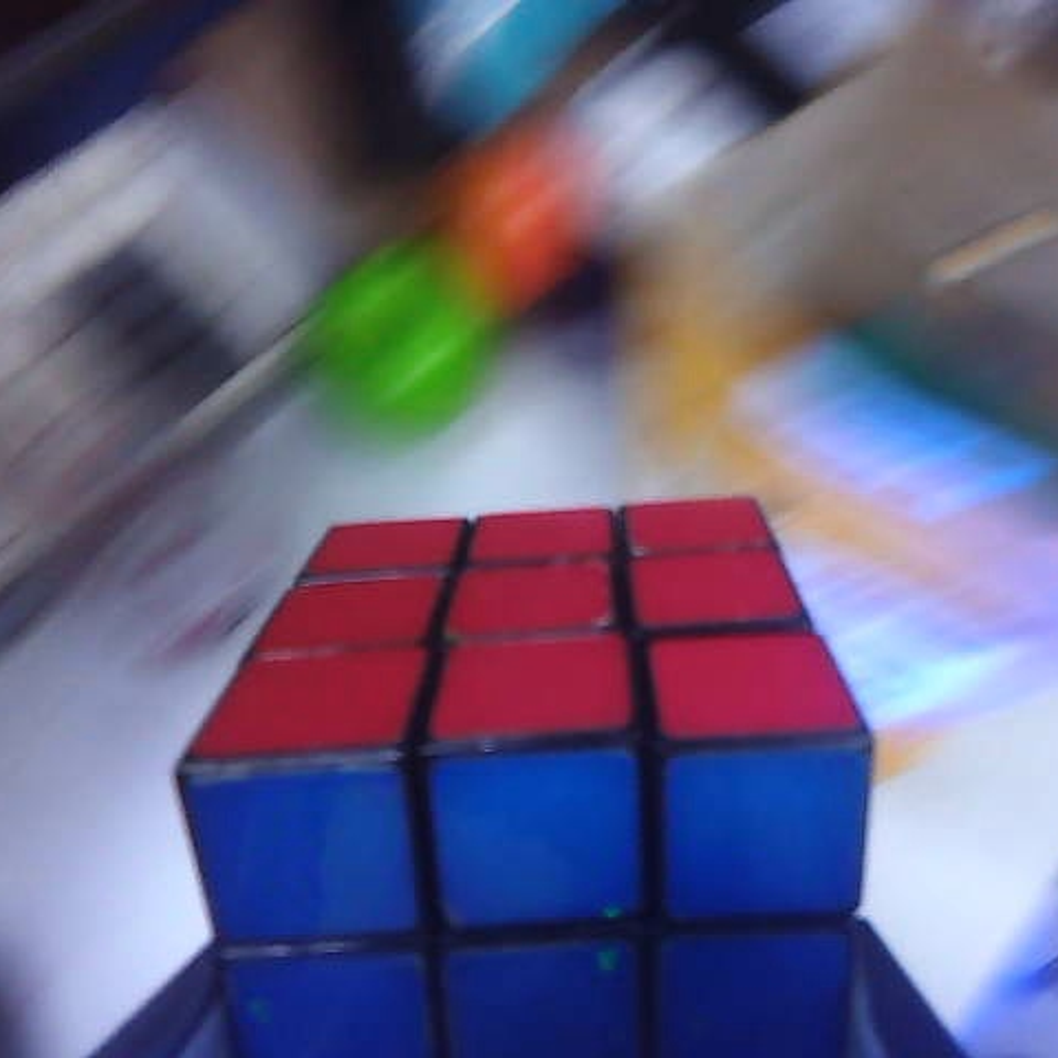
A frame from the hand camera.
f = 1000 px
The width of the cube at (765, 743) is 17 millimetres.
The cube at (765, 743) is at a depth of 84 millimetres.
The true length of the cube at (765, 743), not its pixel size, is 25 millimetres.
